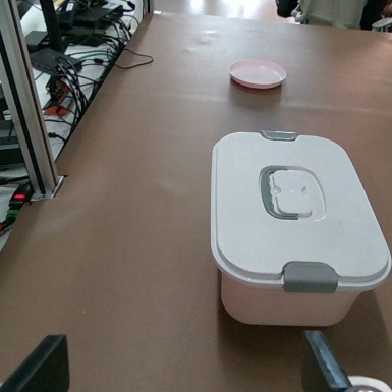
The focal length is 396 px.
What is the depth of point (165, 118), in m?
1.042
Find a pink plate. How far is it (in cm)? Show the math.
Pixel: (258, 72)
Edge pixels: (230, 74), (285, 74)
Span in pixels = 285 - 230 = 55 px
Real span ≈ 18.0 cm
Depth = focal length × real span / span in pixels = 396 × 18.0 / 55 = 129.6 cm
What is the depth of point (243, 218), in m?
0.540
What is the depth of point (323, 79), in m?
1.297
